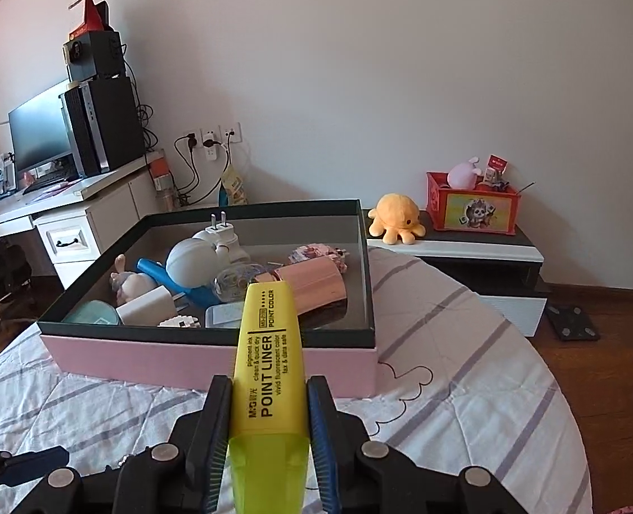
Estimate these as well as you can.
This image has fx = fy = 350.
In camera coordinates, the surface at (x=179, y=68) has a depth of 1.203 m.
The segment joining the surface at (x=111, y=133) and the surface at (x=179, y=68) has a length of 0.396 m.
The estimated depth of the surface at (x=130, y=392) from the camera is 0.228 m.
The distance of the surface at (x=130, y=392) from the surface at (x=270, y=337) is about 0.180 m.
